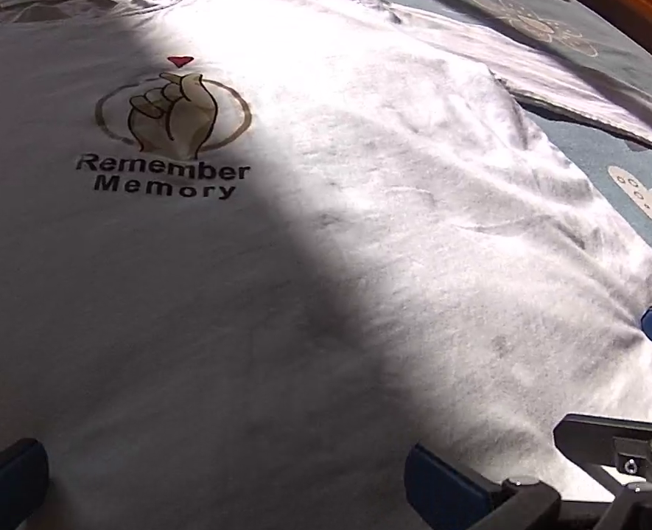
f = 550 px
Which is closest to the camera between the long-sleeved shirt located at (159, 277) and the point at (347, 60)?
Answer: The long-sleeved shirt located at (159, 277)
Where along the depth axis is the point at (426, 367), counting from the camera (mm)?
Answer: 191 mm
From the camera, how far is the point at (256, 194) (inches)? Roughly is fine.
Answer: 9 in
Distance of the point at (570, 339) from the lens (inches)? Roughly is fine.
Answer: 9 in
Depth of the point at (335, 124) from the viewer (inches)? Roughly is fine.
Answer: 11 in
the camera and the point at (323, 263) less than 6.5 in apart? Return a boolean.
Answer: False
